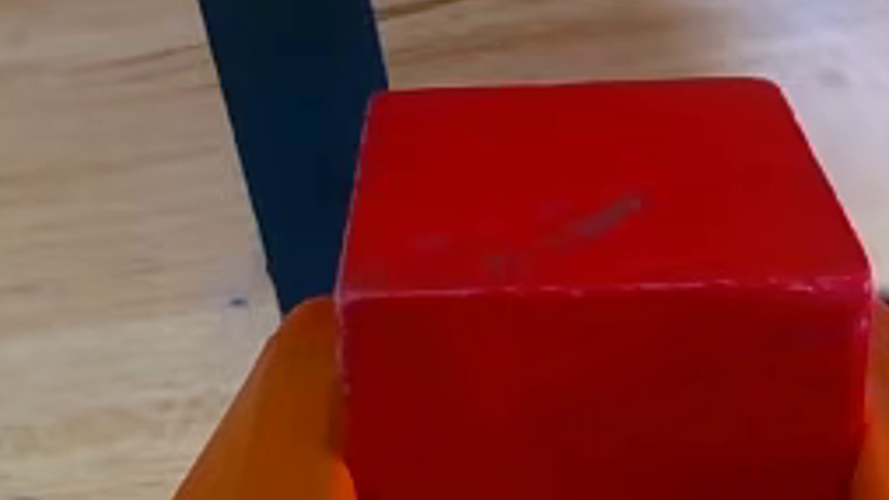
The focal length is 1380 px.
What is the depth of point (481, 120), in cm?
13.7
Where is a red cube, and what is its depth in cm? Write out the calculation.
Position in the image: (607, 288)
Edge pixels: (344, 391), (865, 374)
Size in the image = √((865 − 344)² + (391 − 374)²) = 521 px
Real size ≈ 4.3 cm
Depth = focal length × real size ÷ size in the image = 1380 × 4.3 ÷ 521 = 11.4 cm
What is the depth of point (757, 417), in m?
0.12
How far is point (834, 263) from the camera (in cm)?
11.2
